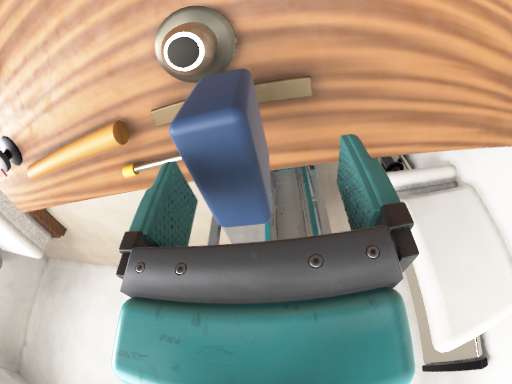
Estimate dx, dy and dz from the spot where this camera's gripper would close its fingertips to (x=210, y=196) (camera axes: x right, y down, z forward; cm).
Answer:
(-3.6, 1.6, 2.9)

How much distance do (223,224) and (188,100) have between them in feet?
0.345

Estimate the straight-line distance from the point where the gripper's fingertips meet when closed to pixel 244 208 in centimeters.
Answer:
4.8

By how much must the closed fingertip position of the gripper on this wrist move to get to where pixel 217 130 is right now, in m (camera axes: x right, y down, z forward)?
(-0.024, -0.022, -0.012)

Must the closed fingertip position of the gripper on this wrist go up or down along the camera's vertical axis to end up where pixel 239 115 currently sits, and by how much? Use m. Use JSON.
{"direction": "up", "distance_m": 0.029}

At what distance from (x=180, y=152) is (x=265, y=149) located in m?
0.094

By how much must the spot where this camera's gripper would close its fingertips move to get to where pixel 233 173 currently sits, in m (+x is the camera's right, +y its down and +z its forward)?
(-0.017, 0.000, 0.012)

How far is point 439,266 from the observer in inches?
16.90

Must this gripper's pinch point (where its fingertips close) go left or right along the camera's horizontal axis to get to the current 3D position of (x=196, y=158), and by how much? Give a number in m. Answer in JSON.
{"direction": "left", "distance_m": 0.040}

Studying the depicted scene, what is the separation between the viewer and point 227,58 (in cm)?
22.1

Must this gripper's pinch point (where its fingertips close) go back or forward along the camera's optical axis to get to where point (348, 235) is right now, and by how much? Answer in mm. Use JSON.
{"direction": "back", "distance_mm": 67}

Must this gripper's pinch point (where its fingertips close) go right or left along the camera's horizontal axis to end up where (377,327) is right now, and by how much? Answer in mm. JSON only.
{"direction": "right", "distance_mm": 29}

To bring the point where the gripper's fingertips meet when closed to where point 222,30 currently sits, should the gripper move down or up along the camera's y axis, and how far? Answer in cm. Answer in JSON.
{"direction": "up", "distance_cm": 16.5}

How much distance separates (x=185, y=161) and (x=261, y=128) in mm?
85

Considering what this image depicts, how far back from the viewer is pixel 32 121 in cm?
25.9

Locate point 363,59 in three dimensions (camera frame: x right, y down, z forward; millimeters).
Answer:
(136, -168, 220)

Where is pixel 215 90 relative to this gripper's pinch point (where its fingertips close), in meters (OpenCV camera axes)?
(-0.030, -0.058, 0.009)

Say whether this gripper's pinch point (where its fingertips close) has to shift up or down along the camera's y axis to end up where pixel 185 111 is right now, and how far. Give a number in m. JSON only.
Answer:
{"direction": "up", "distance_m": 0.037}

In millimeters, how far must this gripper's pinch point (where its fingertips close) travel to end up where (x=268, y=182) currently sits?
61

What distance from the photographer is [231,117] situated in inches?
4.47
